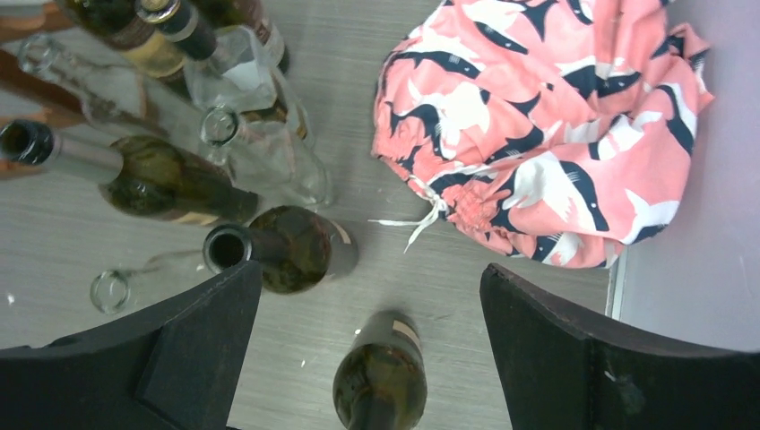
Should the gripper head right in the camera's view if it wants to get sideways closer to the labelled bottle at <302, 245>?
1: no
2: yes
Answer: 1
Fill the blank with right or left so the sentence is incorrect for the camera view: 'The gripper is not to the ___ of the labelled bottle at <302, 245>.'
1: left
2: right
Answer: 2
